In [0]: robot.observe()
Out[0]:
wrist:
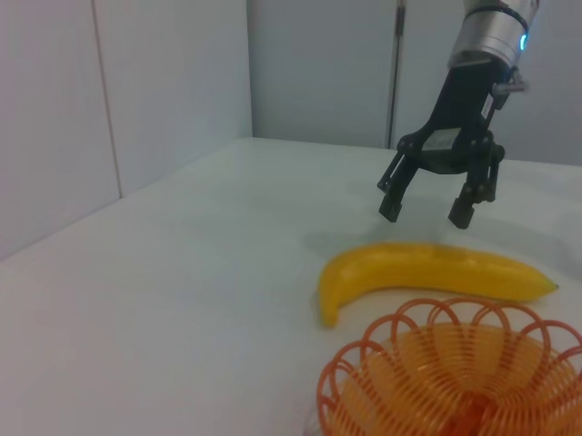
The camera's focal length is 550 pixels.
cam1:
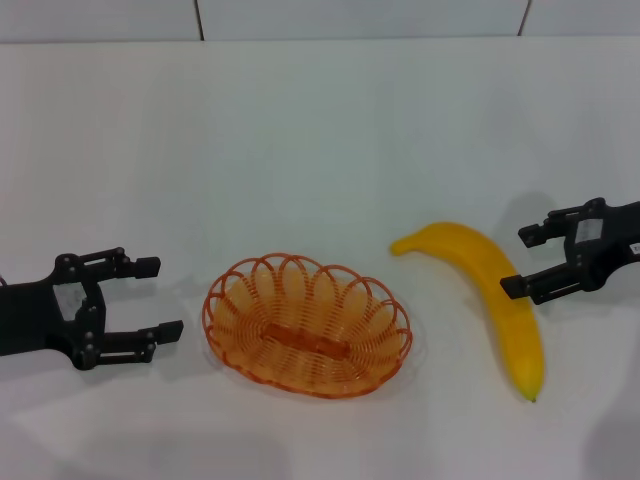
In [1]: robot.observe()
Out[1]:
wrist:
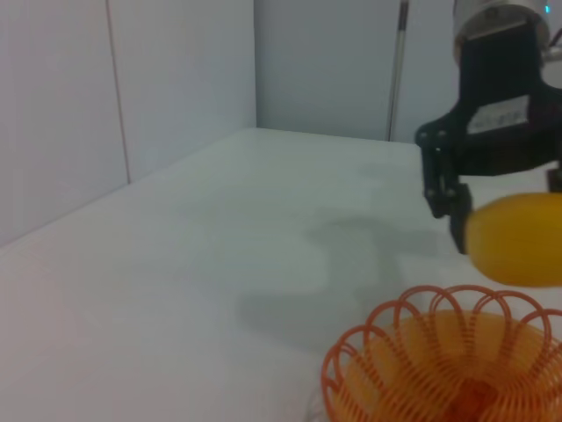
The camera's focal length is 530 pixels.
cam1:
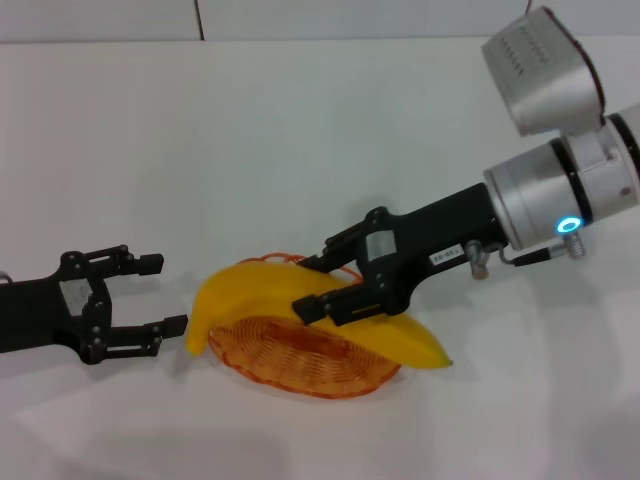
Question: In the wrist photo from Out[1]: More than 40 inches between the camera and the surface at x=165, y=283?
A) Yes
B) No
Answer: B

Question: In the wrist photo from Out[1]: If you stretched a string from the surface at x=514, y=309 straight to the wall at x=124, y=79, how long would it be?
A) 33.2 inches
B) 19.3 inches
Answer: B

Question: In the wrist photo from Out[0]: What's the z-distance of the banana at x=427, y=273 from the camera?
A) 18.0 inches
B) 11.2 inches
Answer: A

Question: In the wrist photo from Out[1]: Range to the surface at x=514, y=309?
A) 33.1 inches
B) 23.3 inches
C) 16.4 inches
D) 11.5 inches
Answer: C

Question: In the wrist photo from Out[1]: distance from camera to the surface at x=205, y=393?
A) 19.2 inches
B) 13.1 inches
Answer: B

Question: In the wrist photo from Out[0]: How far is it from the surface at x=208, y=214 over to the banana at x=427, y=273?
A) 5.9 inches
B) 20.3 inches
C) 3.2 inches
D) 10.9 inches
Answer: D

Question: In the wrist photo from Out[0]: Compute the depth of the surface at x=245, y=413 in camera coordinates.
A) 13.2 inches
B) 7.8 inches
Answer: A

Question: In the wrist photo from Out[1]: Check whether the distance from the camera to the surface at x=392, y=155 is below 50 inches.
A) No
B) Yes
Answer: B

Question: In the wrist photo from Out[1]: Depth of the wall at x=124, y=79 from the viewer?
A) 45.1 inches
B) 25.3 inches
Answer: B

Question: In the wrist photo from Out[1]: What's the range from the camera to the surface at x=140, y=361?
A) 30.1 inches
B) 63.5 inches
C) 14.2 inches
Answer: C

